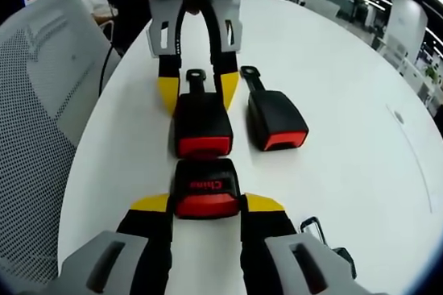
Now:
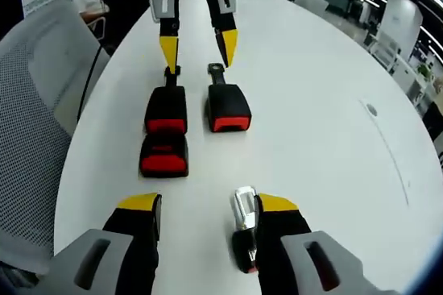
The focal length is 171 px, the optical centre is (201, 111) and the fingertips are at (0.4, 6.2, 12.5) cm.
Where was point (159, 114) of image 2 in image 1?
[190, 130]
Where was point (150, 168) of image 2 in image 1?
[195, 213]
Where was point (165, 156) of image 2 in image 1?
[214, 196]
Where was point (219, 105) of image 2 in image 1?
[270, 118]
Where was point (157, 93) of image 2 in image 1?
[183, 103]
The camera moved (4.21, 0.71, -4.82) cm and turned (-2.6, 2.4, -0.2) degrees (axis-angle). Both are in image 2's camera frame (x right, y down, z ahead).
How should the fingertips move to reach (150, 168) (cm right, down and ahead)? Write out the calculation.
Same point in image 1: (195, 213)
Lens distortion: too large to triangulate
Depth by eye ≈ 16.8 cm
Right of the camera ≈ -5.4 cm
Down from the camera ≈ 6.0 cm
From the fingertips = (right, down, depth) - fingertips = (-5.4, 6.0, 16.8) - (0.4, 6.2, 12.5) = (-5.8, -0.2, 4.3) cm
Between the fingers? no
